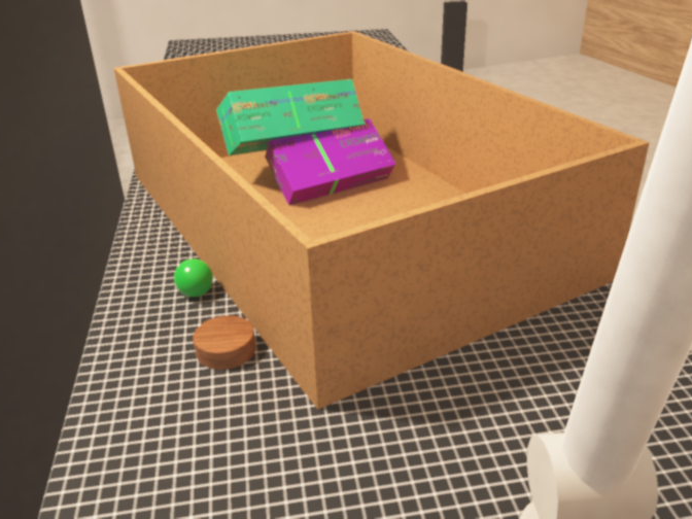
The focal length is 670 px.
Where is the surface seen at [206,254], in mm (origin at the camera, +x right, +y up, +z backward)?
(-167, 6, -801)

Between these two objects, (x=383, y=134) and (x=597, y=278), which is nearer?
(x=597, y=278)

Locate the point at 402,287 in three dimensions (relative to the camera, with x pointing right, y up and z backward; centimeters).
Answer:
(5.0, -2.5, -59.0)

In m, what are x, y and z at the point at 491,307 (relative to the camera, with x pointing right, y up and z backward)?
(0.148, -0.048, -0.670)

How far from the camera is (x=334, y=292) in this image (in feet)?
1.807

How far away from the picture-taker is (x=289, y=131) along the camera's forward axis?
942 millimetres

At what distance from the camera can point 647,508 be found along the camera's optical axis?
39.3cm

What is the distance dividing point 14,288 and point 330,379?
27.65 inches

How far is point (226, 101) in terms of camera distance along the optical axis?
3.045ft

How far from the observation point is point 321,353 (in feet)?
1.887

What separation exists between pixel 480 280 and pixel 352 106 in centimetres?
44.7

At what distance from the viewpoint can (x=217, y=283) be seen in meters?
0.786

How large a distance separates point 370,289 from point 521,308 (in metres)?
0.209

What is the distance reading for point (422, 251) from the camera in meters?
0.582

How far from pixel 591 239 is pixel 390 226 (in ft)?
0.905

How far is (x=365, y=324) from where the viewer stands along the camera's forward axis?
587 millimetres

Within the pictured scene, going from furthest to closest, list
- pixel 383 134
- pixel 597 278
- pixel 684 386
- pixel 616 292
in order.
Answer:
pixel 383 134 > pixel 597 278 > pixel 684 386 > pixel 616 292

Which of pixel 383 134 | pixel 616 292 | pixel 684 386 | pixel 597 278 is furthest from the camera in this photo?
pixel 383 134

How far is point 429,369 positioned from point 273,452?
0.574 ft

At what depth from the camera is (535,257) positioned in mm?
671

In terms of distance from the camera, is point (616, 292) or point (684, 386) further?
point (684, 386)

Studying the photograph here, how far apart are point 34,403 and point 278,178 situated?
1.849 feet
